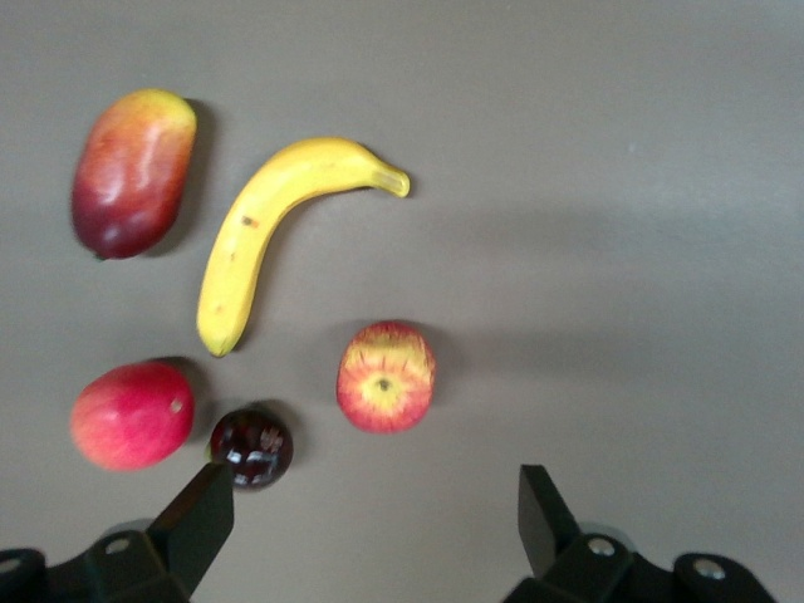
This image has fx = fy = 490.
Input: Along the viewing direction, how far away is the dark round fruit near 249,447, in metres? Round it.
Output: 0.34 m.
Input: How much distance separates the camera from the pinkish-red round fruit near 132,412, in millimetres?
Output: 325 mm.
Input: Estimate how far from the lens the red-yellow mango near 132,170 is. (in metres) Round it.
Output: 0.31 m.
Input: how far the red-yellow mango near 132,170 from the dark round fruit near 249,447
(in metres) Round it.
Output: 0.20 m.
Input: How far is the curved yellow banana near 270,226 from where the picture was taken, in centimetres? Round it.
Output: 33 cm.
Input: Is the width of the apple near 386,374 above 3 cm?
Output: Yes.
